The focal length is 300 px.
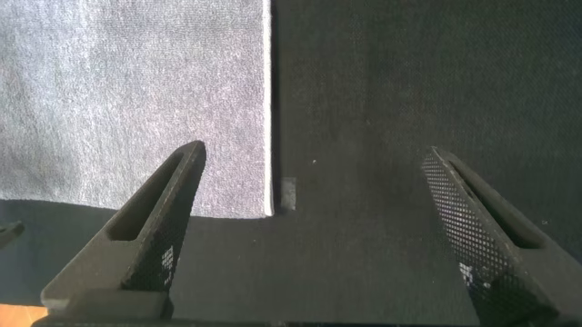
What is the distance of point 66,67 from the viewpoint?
278mm

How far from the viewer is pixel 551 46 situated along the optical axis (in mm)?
205

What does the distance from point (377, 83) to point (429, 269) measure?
0.17m

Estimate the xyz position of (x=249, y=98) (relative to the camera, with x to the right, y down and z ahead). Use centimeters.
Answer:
(-3.3, -5.8, 25.1)

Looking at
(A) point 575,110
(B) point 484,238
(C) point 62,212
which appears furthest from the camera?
(C) point 62,212

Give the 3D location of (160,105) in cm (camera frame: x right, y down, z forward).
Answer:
(-11.7, -5.6, 26.9)

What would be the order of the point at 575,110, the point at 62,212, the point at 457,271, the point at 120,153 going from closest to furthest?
the point at 575,110 < the point at 457,271 < the point at 120,153 < the point at 62,212

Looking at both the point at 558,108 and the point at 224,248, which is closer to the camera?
the point at 558,108

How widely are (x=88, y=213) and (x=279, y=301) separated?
0.765ft

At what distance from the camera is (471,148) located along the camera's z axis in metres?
0.23

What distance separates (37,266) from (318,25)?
43.4cm

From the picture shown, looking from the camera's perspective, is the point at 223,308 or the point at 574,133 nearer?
the point at 574,133

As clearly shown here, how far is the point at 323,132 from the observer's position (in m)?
0.25

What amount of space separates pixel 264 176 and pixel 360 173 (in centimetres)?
8.4

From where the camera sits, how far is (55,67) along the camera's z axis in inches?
11.03

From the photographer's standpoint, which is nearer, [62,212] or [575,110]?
[575,110]

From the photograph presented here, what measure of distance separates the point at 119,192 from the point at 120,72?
4.72 inches

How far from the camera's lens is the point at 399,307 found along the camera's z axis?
0.28 m

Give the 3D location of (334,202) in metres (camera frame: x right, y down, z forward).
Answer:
(0.040, 0.031, 0.264)

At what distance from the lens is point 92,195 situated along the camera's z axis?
31.1cm

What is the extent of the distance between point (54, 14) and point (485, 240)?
365 mm

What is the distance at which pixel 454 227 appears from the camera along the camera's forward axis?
10.2 cm

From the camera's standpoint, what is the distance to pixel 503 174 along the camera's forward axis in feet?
0.75
